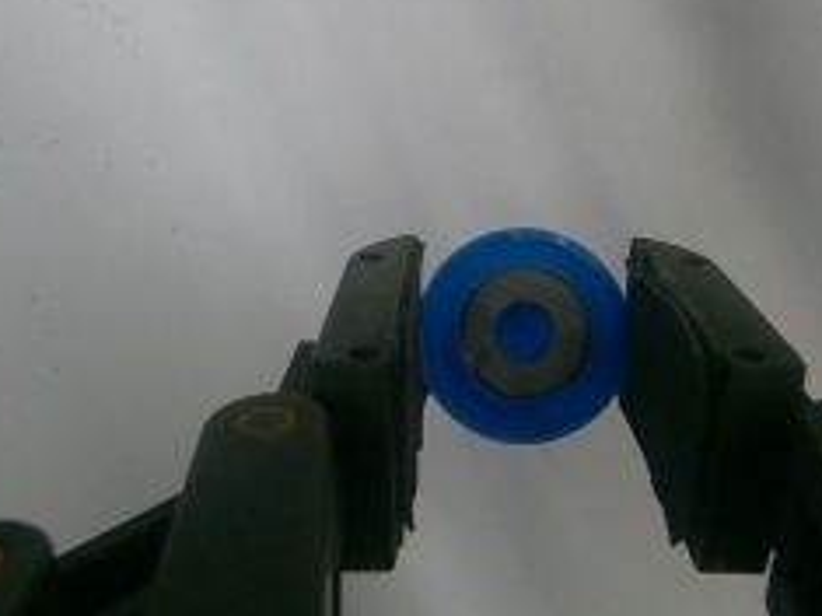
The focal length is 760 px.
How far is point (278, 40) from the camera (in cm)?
14.9
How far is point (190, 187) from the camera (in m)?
0.151
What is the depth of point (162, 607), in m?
0.052
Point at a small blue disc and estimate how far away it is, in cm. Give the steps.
Location: (522, 302)
Edges: (522, 229), (522, 442)
Apparent span = 442 - 229 = 213 px
True span ≈ 2.5 cm
Distance = focal length × true span / apparent span = 760 × 2.5 / 213 = 8.9 cm
